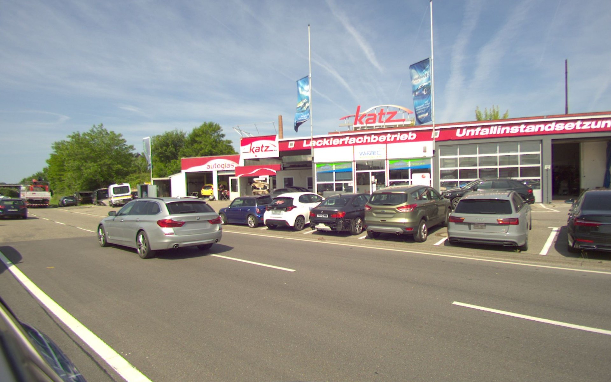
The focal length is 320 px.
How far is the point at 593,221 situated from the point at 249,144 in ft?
63.2

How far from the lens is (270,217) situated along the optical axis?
13285 mm

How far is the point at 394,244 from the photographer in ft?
29.3

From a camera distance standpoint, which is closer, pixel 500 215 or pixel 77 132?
pixel 500 215

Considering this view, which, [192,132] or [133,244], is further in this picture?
[192,132]

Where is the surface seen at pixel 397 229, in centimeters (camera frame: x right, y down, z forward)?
(284, 111, 933)

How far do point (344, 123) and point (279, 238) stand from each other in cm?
1772

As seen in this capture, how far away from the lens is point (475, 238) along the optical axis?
798cm

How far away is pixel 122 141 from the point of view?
52.8 meters

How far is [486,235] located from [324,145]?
1423 centimetres

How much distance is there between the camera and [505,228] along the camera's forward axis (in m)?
7.63

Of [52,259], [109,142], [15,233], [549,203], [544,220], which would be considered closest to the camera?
[52,259]

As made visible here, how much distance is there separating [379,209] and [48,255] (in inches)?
361

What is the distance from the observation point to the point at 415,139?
19.4m

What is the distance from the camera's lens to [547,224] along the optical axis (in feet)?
36.1

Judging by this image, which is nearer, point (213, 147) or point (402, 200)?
point (402, 200)

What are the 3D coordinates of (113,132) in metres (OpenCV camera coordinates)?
(-31.73, -9.46, 53.68)

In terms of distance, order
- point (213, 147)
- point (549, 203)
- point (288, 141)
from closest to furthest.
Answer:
point (549, 203) → point (288, 141) → point (213, 147)

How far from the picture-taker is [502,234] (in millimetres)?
7588

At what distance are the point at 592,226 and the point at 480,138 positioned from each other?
12868 mm

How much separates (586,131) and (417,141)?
8397 mm

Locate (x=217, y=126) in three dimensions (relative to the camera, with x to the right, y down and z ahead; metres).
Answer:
(-12.39, -9.12, 47.01)

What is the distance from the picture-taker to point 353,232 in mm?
11308
